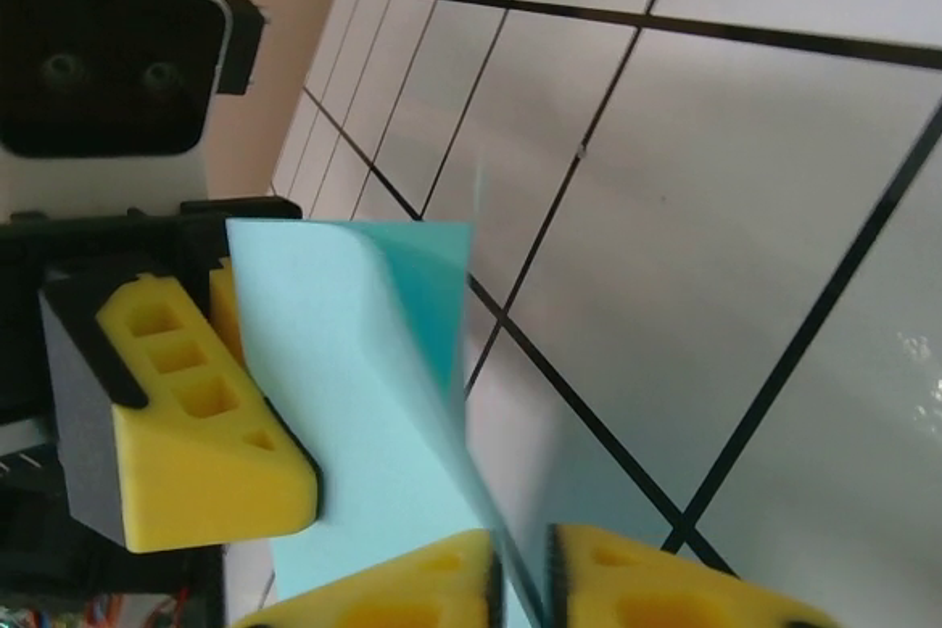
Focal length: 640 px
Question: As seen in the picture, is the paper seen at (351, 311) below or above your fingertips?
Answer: The paper seen at (351, 311) appears above the fingertips in the picture.

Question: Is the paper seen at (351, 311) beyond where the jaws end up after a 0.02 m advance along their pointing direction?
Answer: yes

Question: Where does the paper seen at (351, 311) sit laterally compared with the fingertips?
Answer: About 3 cm to the left, I think.

